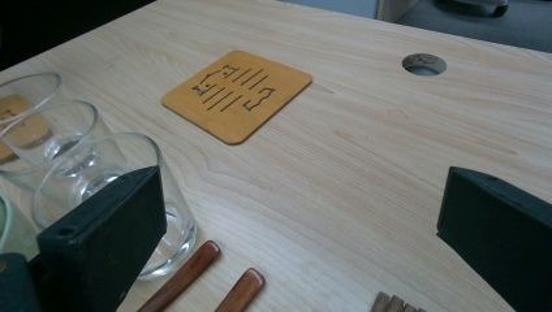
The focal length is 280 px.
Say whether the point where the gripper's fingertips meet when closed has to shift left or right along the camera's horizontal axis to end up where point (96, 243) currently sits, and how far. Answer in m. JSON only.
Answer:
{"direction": "left", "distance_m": 0.046}

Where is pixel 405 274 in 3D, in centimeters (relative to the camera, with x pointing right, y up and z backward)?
(8.7, -7.9, -18.6)

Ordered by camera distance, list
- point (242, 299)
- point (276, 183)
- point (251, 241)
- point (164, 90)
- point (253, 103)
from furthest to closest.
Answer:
point (164, 90), point (253, 103), point (276, 183), point (251, 241), point (242, 299)

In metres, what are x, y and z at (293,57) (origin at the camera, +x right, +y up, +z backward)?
(0.025, 0.133, -0.382)

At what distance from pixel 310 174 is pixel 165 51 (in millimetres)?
329

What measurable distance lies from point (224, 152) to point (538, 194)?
0.853 ft

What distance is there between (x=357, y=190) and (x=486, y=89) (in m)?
0.20

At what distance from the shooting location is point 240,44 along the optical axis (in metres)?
0.42

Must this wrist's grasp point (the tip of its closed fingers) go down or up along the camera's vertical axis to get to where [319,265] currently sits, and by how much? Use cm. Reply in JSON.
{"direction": "down", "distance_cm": 7.0}

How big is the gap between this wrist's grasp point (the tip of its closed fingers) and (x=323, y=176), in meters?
0.14

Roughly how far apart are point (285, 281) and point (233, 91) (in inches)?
8.93

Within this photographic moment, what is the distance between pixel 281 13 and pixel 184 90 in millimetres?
239

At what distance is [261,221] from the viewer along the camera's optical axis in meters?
0.23

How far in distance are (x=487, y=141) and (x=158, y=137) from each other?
0.32m

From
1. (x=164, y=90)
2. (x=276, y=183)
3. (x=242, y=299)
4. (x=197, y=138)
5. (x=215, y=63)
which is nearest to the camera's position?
(x=242, y=299)

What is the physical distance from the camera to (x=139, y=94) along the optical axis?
367mm

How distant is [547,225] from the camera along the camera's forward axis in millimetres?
60

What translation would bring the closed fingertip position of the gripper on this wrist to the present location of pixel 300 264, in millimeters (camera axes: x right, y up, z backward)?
(9, -70, -87)

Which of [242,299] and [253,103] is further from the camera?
[253,103]

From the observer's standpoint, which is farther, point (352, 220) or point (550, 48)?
point (550, 48)

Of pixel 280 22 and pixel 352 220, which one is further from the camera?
pixel 280 22

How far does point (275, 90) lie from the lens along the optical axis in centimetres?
33.2

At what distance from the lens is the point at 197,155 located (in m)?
0.28

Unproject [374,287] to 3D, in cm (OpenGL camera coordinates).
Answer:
(6.5, -8.6, -18.4)

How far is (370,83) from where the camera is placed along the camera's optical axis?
1.068ft

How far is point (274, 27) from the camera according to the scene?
1.465ft

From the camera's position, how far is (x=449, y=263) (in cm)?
18.8
